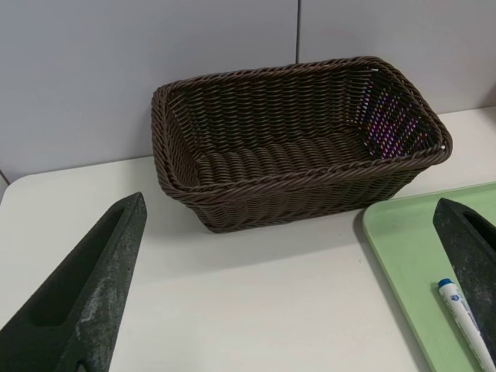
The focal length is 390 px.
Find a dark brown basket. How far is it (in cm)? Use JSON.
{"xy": [295, 139], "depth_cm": 53.9}
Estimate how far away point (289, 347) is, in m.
0.355
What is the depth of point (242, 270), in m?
0.413
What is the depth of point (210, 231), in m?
0.452
